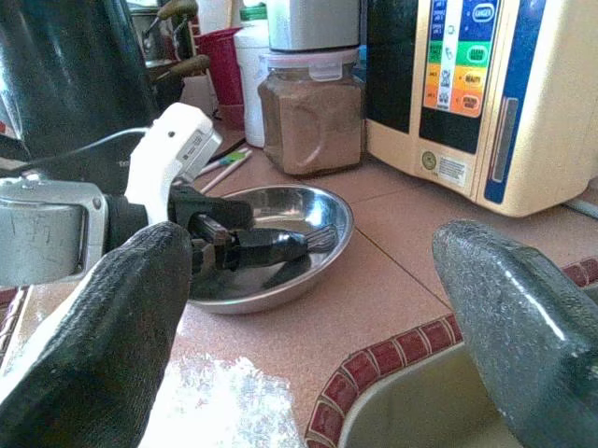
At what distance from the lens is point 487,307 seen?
7.5cm

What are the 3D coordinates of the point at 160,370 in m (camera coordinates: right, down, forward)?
(-0.028, 0.031, 0.075)

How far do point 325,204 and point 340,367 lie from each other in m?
0.163

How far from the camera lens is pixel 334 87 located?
0.426 meters

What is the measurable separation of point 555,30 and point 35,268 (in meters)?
0.358

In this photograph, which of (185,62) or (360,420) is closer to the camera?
(360,420)

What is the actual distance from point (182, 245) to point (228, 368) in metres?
0.121

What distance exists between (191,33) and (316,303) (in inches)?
29.76

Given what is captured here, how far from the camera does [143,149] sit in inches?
10.03

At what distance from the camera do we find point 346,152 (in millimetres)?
466

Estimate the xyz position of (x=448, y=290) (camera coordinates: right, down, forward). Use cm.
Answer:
(3.8, 1.8, 9.2)

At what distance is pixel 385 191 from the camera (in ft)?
1.407

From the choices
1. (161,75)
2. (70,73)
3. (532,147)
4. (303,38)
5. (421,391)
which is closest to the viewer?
(421,391)

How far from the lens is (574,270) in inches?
11.31

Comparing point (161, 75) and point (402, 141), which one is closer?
point (402, 141)

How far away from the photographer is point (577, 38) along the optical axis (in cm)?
25.8

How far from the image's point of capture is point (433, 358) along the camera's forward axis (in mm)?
240

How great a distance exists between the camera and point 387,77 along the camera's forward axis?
41.4 cm

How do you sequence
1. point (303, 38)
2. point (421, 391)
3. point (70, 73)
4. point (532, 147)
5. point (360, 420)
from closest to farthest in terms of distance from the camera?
point (360, 420)
point (421, 391)
point (532, 147)
point (70, 73)
point (303, 38)

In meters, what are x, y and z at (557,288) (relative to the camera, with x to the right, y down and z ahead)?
(0.045, 0.012, 0.063)

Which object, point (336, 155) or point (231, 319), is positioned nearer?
point (231, 319)

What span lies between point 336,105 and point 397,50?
0.088 m

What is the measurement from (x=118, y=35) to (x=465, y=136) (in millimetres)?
366
